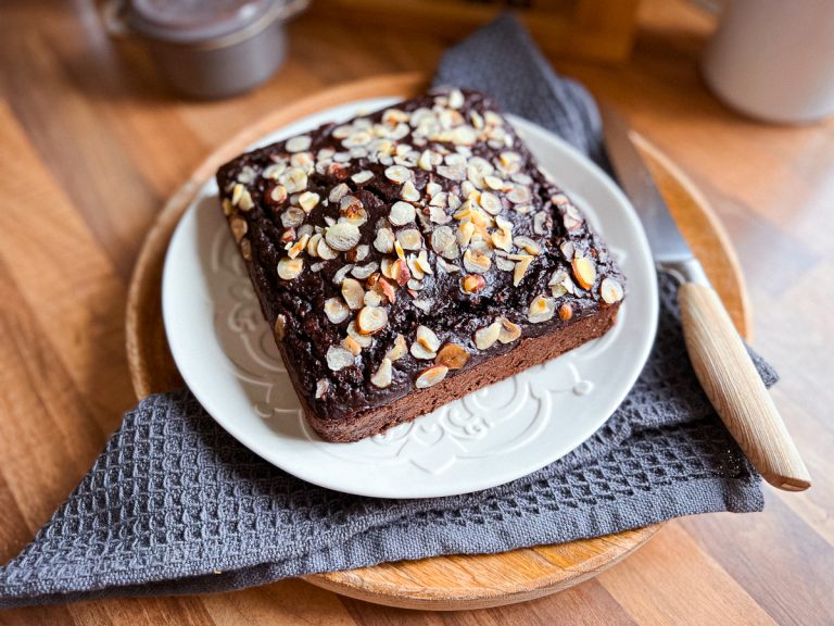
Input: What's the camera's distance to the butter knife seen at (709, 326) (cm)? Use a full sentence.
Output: The butter knife seen at (709, 326) has a depth from the camera of 49 cm.
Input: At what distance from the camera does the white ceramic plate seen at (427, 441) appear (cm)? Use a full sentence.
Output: The white ceramic plate seen at (427, 441) lies at roughly 48 cm from the camera.
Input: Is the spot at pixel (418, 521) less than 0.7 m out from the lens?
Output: yes
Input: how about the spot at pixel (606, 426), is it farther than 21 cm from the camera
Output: yes
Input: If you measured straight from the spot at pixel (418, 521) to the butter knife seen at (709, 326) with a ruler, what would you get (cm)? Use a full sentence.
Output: The actual distance between the spot at pixel (418, 521) and the butter knife seen at (709, 326) is close to 15 cm.
